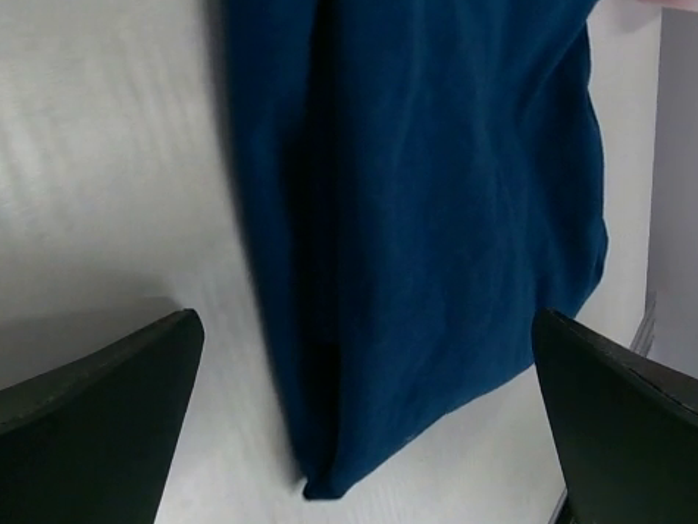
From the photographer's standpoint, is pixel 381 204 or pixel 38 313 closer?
pixel 38 313

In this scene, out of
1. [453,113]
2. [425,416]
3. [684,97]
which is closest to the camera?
[453,113]

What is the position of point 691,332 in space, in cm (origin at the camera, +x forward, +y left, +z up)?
(76.8, -46.8, -9.6)

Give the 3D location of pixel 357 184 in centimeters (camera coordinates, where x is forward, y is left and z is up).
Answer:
(16.0, -0.3, 2.2)

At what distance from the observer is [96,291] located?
0.427ft

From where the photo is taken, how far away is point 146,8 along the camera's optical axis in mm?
129

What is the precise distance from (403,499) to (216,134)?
7.26 inches

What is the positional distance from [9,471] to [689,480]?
0.09 metres

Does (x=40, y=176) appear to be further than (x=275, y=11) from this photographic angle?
No

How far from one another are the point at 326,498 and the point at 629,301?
1.854 feet

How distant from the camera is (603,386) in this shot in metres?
0.10

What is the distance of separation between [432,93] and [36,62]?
106mm

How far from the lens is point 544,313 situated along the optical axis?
0.14m

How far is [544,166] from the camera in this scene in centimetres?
25.7

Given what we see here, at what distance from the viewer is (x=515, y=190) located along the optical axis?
0.23 meters

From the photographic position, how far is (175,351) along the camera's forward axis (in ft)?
0.45

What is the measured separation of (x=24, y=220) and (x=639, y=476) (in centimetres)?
12.2

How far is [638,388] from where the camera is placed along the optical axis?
9.1 cm

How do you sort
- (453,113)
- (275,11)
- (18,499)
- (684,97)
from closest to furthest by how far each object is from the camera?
(18,499), (275,11), (453,113), (684,97)

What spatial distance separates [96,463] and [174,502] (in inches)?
2.58

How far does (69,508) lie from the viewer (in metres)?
0.09

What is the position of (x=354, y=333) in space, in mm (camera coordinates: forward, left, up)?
(171, -2, -21)
